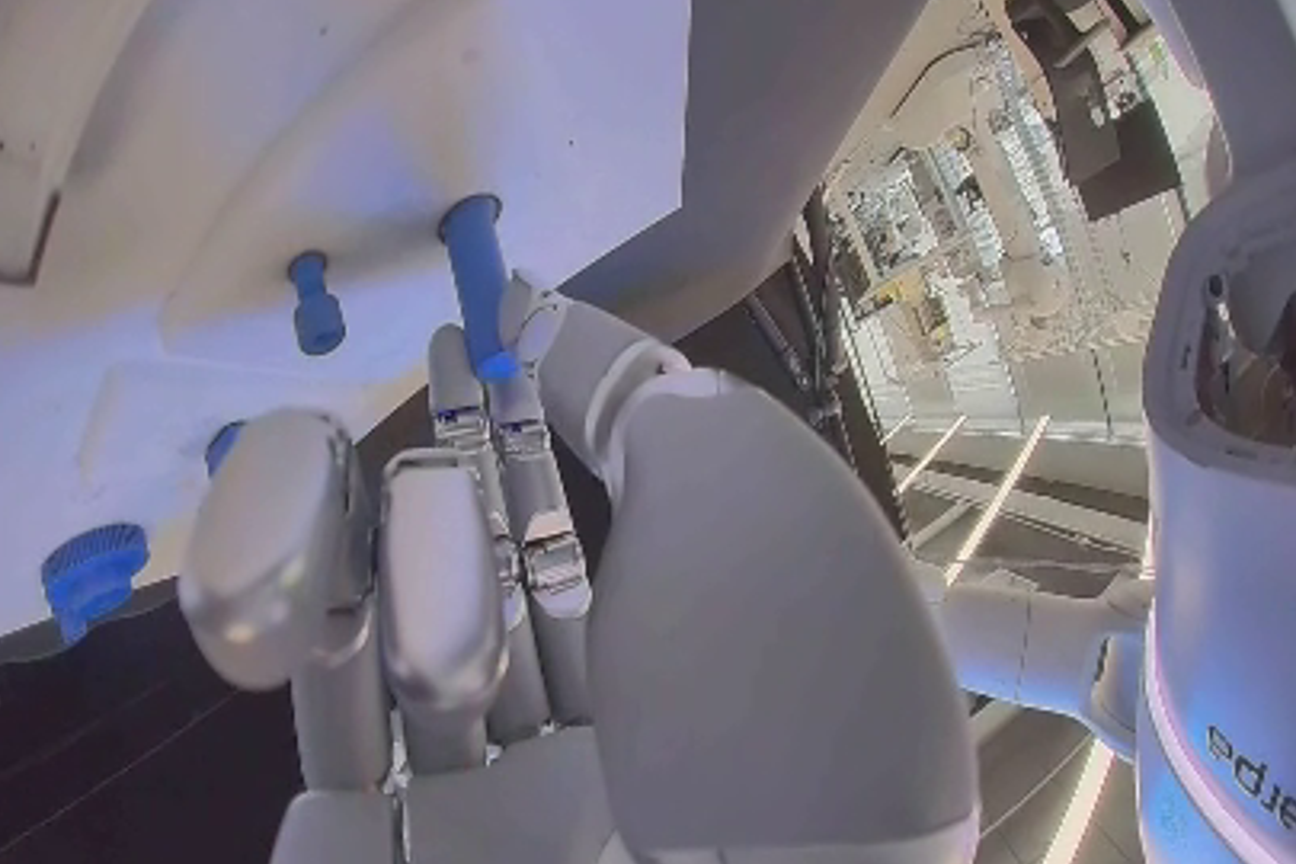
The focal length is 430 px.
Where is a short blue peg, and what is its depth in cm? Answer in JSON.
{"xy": [312, 296], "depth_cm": 9.2}
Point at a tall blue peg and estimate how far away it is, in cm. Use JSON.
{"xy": [472, 267], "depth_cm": 11.8}
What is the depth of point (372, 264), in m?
0.117
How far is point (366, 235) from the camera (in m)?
0.104
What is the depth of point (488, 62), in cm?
8.4
